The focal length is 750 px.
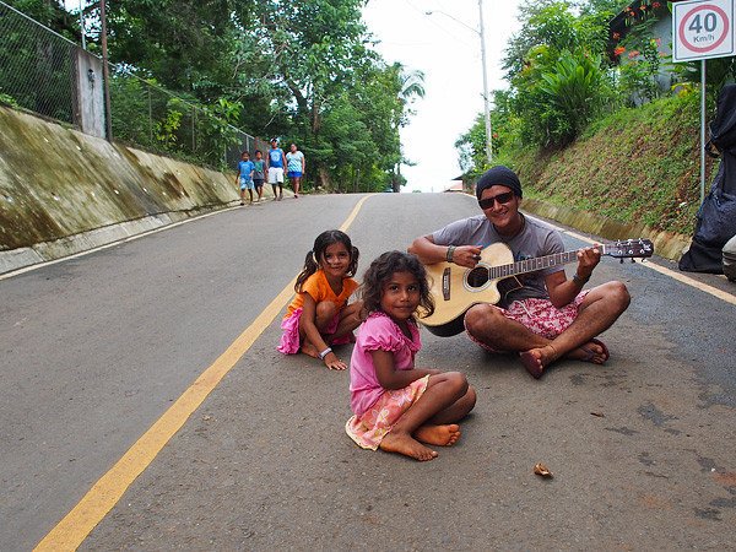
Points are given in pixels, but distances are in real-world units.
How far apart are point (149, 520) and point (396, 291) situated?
143 centimetres

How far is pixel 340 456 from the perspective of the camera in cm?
344

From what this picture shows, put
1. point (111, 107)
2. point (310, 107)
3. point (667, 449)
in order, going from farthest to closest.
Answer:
point (310, 107)
point (111, 107)
point (667, 449)

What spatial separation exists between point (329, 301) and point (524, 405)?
158 centimetres

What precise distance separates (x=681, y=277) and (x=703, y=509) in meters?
5.09

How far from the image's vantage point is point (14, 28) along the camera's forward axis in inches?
471

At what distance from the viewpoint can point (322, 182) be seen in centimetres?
4128

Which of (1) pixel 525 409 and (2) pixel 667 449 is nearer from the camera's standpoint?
(2) pixel 667 449

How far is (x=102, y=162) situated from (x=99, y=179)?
1.04m

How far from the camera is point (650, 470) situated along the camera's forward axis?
3164 millimetres

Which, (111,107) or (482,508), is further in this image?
(111,107)

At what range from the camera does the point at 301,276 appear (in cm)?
505

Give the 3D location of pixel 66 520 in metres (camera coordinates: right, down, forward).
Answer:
(-1.16, 0.94, 2.88)

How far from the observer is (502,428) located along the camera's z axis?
371 cm

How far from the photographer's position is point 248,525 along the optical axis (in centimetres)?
279

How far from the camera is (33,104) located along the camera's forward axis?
1281 cm

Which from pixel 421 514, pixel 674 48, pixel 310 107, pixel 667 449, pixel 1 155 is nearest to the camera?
pixel 421 514

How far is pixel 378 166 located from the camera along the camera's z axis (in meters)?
57.2

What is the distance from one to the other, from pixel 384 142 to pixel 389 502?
46.9 metres

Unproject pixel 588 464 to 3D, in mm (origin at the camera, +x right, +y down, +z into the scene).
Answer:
(953, 815, 3248)

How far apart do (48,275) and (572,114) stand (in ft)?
41.9

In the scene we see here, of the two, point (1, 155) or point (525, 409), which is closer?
point (525, 409)

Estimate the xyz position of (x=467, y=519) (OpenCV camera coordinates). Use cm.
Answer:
(37, 91, 280)
